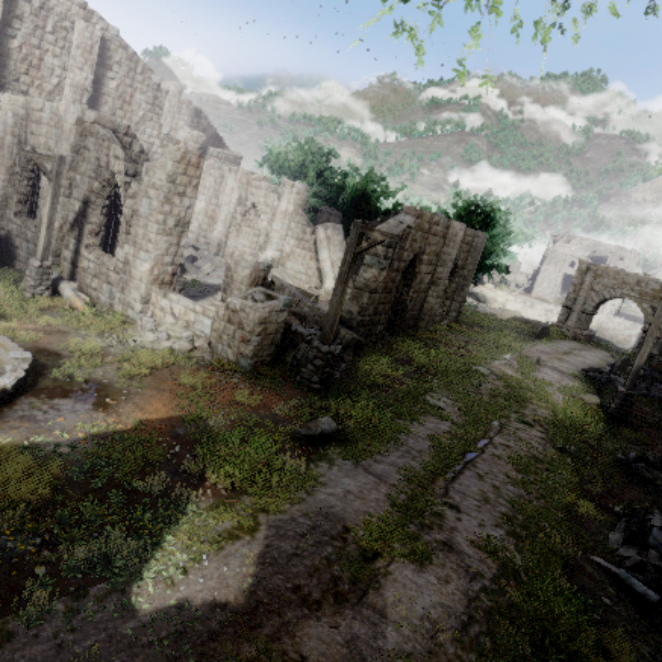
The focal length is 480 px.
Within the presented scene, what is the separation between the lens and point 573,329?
39.8 metres

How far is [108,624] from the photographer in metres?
5.34

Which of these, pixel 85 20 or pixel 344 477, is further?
pixel 85 20

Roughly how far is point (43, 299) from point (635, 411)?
23.7 m

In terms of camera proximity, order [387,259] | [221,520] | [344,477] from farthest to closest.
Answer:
[387,259] → [344,477] → [221,520]

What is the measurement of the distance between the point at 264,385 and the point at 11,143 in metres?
16.0

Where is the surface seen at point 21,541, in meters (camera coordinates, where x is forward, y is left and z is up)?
(6.00, 3.88, -2.62)

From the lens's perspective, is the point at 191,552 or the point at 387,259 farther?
the point at 387,259

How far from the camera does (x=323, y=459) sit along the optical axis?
10091mm

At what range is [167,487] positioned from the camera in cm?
788

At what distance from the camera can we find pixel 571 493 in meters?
12.2

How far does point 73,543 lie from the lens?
20.4 feet

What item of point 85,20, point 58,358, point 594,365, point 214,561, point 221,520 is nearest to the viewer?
point 214,561

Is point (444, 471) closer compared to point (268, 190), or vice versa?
point (444, 471)

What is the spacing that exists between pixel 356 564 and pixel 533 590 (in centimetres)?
271

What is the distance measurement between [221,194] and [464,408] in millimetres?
23021

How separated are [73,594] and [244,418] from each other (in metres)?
5.46

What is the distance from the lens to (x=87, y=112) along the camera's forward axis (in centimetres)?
1647

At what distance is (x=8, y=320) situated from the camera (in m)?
12.7

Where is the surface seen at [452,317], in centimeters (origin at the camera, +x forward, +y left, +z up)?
(2989, -723, 94)

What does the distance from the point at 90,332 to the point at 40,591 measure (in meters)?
9.10

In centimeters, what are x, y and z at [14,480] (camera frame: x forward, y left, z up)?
(672, 449, -211)

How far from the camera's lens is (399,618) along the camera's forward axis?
263 inches
